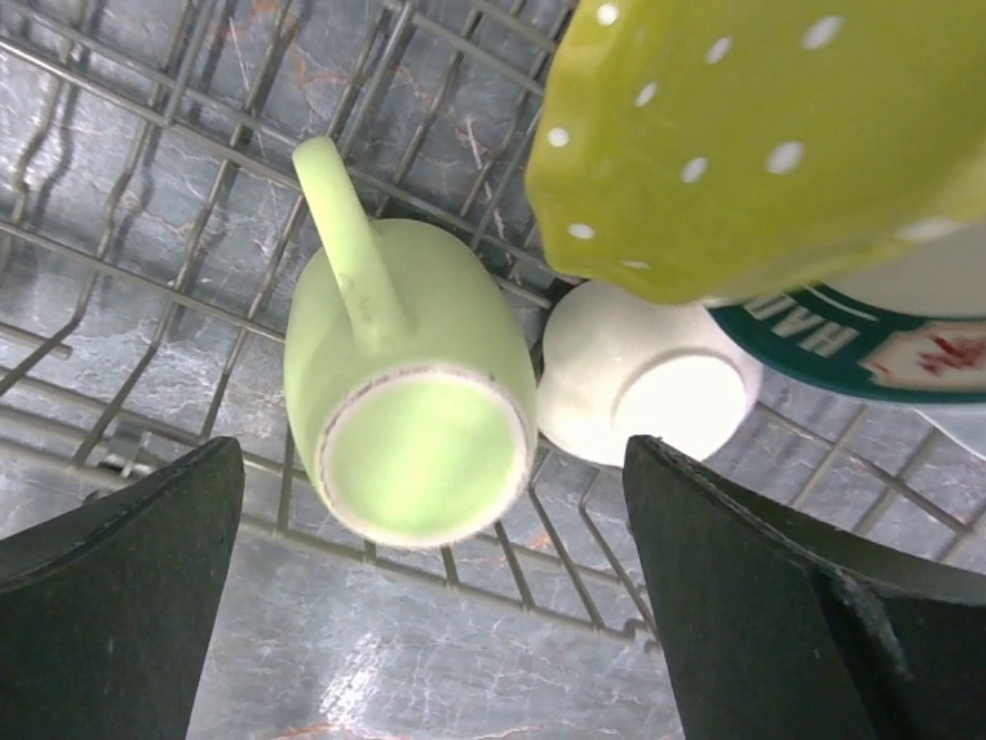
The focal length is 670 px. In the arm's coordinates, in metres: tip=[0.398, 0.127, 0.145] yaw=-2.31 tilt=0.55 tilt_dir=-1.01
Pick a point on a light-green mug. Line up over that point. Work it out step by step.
Light-green mug: pixel (409, 373)
Spot straight below the gripper: (421, 412)
Offset right in the picture: about -0.003 m
Offset up in the picture: about 0.011 m
Picture right, in the arm's axes = (cos(yaw), sin(yaw)) = (cos(-2.31), sin(-2.31)) = (-0.674, -0.739)
Picture up, in the arm's axes = (-sin(yaw), cos(yaw)) = (0.739, -0.674)
Move = offset right * picture right + offset up * picture up = -0.003 * (-0.674, -0.739) + 0.011 * (0.739, -0.674) = (0.010, -0.005) m
New position = tip + move = (0.398, 0.127) + (0.010, -0.005) = (0.408, 0.122) m
Length of the move = sqrt(0.010^2 + (-0.005)^2) = 0.011 m
Already lined up (within 0.02 m)? 0.011 < 0.02, so yes
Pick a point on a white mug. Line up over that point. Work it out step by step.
White mug: pixel (649, 373)
Spot straight below the gripper: (421, 412)
Offset right in the picture: about 0.092 m
Offset up in the picture: about -0.018 m, ignoring height (the point only appears above the landing spot because of the viewpoint)
Picture right, in the arm's axes = (cos(yaw), sin(yaw)) = (cos(-2.31), sin(-2.31)) = (-0.674, -0.739)
Picture up, in the arm's axes = (-sin(yaw), cos(yaw)) = (0.739, -0.674)
Move = offset right * picture right + offset up * picture up = 0.092 * (-0.674, -0.739) + (-0.018) * (0.739, -0.674) = (-0.075, -0.056) m
New position = tip + move = (0.398, 0.127) + (-0.075, -0.056) = (0.323, 0.071) m
Length of the move = sqrt((-0.075)^2 + (-0.056)^2) = 0.094 m
Already lined up (within 0.02 m)? 0.094 >= 0.02, so no
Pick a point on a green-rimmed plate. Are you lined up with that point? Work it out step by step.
Green-rimmed plate: pixel (959, 324)
Spot straight below the gripper: (421, 412)
Offset right in the picture: about 0.123 m
Offset up in the picture: about 0.025 m
Picture right, in the arm's axes = (cos(yaw), sin(yaw)) = (cos(-2.31), sin(-2.31)) = (-0.674, -0.739)
Picture up, in the arm's axes = (-sin(yaw), cos(yaw)) = (0.739, -0.674)
Move = offset right * picture right + offset up * picture up = 0.123 * (-0.674, -0.739) + 0.025 * (0.739, -0.674) = (-0.064, -0.108) m
New position = tip + move = (0.398, 0.127) + (-0.064, -0.108) = (0.334, 0.019) m
Length of the move = sqrt((-0.064)^2 + (-0.108)^2) = 0.126 m
Lined up (within 0.02 m)? 0.126 >= 0.02, so no
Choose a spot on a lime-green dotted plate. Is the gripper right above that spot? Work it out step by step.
Lime-green dotted plate: pixel (781, 137)
Spot straight below the gripper: (421, 412)
Offset right in the picture: about 0.074 m
Offset up in the picture: about 0.066 m
Picture right, in the arm's axes = (cos(yaw), sin(yaw)) = (cos(-2.31), sin(-2.31)) = (-0.674, -0.739)
Picture up, in the arm's axes = (-sin(yaw), cos(yaw)) = (0.739, -0.674)
Move = offset right * picture right + offset up * picture up = 0.074 * (-0.674, -0.739) + 0.066 * (0.739, -0.674) = (-0.001, -0.099) m
New position = tip + move = (0.398, 0.127) + (-0.001, -0.099) = (0.397, 0.028) m
Length of the move = sqrt((-0.001)^2 + (-0.099)^2) = 0.099 m
Lined up (within 0.02 m)? 0.099 >= 0.02, so no
